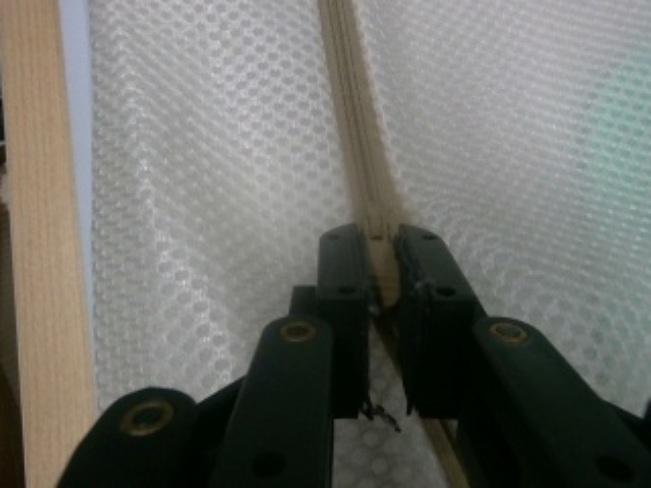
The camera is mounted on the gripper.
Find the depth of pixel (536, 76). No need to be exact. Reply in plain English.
About 5 inches.
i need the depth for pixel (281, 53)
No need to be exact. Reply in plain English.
Roughly 5 inches from the viewpoint.
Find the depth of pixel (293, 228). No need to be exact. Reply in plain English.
About 4 inches.
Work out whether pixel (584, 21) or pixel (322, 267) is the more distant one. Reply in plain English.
That's pixel (584, 21).
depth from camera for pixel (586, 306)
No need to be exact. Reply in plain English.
5 inches, roughly.
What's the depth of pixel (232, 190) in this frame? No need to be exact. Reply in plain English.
Roughly 4 inches from the viewpoint.
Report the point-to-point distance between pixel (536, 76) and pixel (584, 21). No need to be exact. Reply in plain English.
Estimated: 1 inch.
